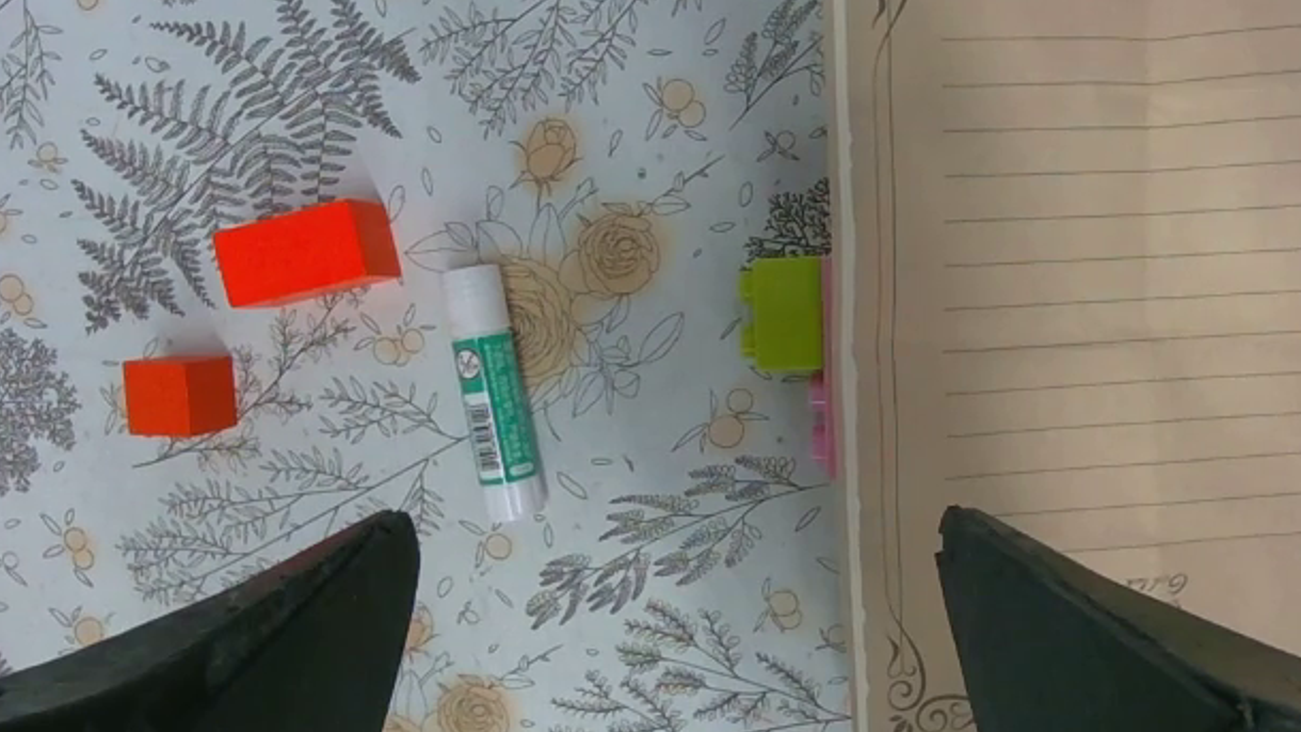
Give me the width of the red block at 310,252, please. Report lengths in millimeters. Answer in JSON.
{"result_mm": 26}

Quick question, how long is the red block at 310,252 in millimeters? Answer in JSON.
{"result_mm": 55}

The paper at 1178,88 — depth in millimeters? Answer in JSON.
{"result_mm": 258}

